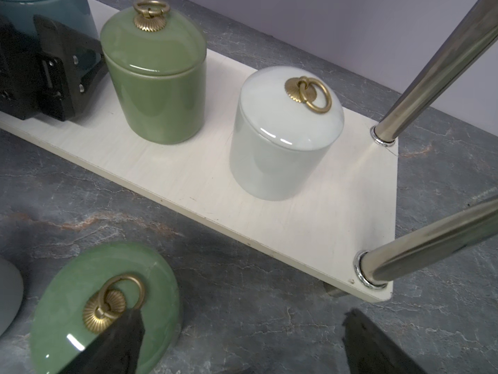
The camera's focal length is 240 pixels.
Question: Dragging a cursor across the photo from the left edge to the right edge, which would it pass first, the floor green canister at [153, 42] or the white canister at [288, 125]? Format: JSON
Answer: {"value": "the floor green canister"}

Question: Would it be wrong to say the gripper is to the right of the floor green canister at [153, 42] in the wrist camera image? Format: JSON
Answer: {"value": "no"}

